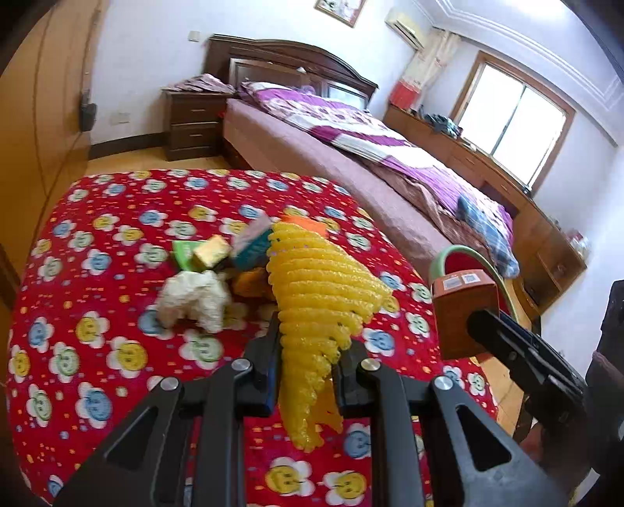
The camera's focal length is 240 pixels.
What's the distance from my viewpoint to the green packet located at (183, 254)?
approx. 23.1 centimetres

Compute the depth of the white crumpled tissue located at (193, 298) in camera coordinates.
approx. 17.9 centimetres

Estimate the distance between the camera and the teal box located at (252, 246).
approx. 20.3 centimetres

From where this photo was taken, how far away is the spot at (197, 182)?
approx. 35.5 centimetres

